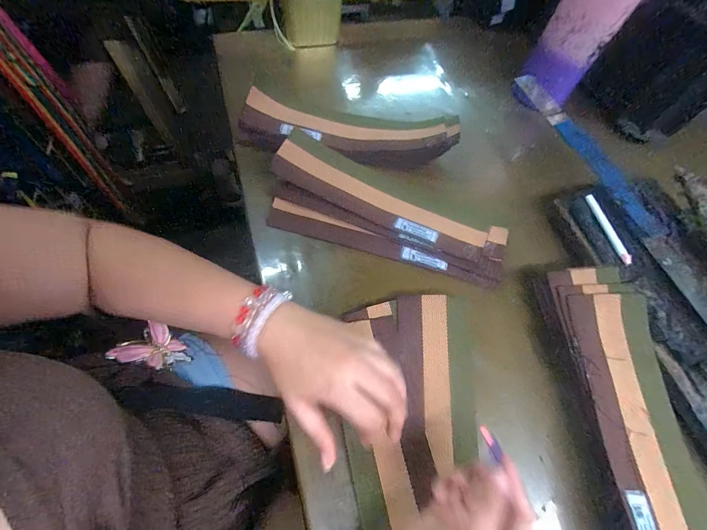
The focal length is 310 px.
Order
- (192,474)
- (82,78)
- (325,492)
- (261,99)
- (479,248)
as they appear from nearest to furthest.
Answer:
(325,492)
(192,474)
(479,248)
(261,99)
(82,78)

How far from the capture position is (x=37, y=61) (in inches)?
23.26

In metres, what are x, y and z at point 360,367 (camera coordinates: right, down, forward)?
(0.006, 0.080, 0.244)

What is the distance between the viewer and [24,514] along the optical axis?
0.148 m

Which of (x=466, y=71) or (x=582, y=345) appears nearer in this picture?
(x=582, y=345)

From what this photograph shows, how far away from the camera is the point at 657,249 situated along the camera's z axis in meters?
0.361

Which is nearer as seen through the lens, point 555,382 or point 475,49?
point 555,382

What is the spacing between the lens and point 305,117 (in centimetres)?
45.7

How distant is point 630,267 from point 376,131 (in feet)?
1.187

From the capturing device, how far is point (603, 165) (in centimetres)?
39.7

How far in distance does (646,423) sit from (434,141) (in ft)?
1.248

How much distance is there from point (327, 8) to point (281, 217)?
1.300ft

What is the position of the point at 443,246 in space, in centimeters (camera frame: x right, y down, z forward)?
(11.2, -2.3, 39.1)

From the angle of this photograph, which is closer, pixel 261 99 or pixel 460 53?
pixel 261 99

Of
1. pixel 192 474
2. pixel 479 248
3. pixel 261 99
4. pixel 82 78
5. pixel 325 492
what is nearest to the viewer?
pixel 325 492

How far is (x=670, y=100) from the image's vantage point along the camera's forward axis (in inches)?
19.20

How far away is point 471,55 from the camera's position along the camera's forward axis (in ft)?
2.319

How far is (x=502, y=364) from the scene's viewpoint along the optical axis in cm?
35.1

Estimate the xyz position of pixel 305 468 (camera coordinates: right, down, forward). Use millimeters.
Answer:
(-45, 188, 290)

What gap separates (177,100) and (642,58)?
909 mm

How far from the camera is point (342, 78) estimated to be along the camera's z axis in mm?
684

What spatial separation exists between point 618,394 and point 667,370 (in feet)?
0.248
